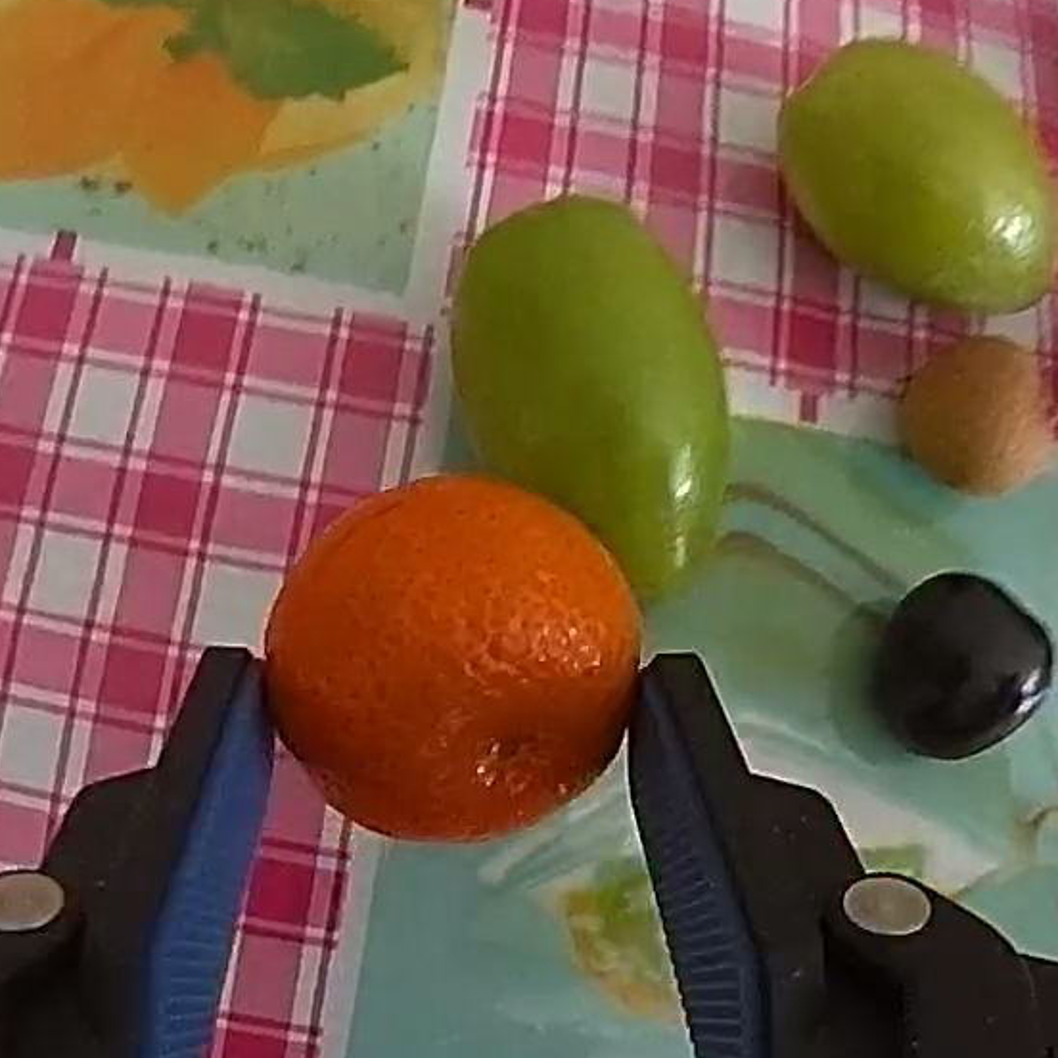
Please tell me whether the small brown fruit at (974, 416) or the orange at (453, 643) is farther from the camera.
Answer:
small brown fruit
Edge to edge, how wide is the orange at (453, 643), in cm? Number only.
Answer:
3.7
